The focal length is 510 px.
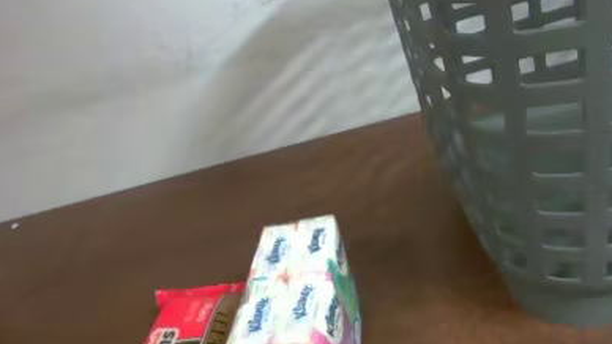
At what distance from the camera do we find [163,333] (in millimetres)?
330

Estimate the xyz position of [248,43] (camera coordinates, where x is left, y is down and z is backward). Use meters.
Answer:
(0.065, -0.144, -0.588)

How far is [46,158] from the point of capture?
0.658 metres

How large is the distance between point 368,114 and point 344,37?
0.097m

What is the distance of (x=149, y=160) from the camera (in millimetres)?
657

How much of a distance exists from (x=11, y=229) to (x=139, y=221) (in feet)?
0.737

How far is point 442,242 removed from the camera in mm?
392

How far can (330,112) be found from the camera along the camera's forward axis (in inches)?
24.62

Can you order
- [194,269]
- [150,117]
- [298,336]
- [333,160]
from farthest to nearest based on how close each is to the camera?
[150,117]
[333,160]
[194,269]
[298,336]

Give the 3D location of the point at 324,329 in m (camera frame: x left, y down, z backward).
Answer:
(-0.009, 0.077, -0.247)

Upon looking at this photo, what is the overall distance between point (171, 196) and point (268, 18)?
9.28 inches

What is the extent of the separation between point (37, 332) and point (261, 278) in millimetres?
271

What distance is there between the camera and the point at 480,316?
1.036 ft

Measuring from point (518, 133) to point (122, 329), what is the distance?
336mm

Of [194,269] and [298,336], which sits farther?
[194,269]

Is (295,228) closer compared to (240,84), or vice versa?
(295,228)

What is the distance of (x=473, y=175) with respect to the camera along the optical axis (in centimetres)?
27.5

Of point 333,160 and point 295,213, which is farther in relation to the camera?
point 333,160

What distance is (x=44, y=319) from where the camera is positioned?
0.455 m

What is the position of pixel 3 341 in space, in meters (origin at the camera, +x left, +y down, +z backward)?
(0.270, 0.152, -0.443)

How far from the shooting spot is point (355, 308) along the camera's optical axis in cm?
31.5

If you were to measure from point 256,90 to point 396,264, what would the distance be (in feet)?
1.016

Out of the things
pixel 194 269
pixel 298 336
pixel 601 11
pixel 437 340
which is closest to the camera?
pixel 601 11
